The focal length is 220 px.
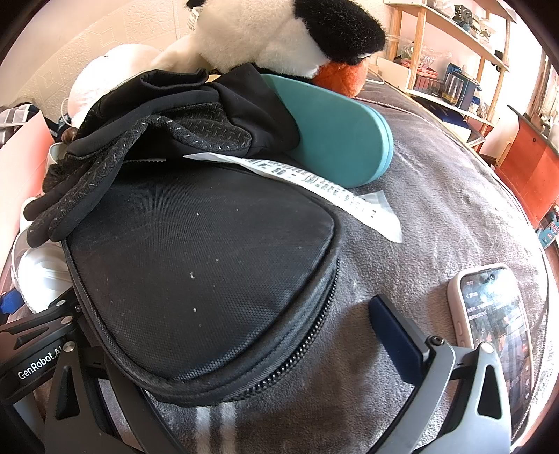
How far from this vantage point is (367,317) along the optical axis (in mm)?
92
